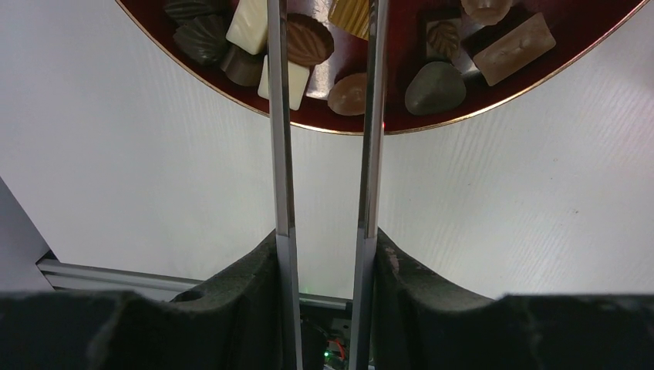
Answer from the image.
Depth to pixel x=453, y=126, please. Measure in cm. Estimated at 22.3 centimeters.
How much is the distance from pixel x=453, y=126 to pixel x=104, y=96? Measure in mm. Somewhere around 253 millimeters.
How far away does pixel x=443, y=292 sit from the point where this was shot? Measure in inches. About 2.9 inches.
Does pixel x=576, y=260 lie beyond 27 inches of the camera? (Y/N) N
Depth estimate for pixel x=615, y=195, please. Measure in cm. I'd say 23.7 centimeters.
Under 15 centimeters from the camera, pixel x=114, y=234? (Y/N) N
